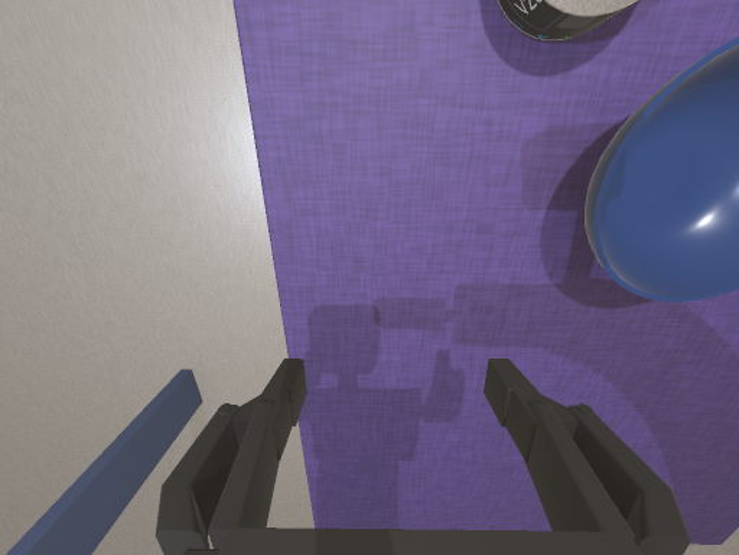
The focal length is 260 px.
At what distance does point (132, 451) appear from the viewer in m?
1.05

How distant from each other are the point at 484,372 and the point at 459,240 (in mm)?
131

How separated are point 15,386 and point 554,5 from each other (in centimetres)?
257.1

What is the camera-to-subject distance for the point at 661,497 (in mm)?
72

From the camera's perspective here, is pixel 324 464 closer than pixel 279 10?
No

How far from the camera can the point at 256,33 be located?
0.493 ft

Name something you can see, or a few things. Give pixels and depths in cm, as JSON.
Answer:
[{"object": "bowl", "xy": [673, 188], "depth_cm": 17.4}]

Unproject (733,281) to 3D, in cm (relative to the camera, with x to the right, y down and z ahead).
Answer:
(22.1, 0.2, 16.0)

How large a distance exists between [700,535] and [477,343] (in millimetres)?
451

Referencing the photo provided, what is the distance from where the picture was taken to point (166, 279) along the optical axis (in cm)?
118.4

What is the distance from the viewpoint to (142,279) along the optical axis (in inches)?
46.72

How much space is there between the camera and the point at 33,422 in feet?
5.20

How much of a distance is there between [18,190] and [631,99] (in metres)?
1.80

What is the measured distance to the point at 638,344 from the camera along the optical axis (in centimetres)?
22.8

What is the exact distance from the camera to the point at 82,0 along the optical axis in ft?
2.66

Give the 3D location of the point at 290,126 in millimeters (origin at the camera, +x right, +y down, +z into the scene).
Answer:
(-50, -97, 168)

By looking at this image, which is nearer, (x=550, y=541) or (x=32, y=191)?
(x=550, y=541)
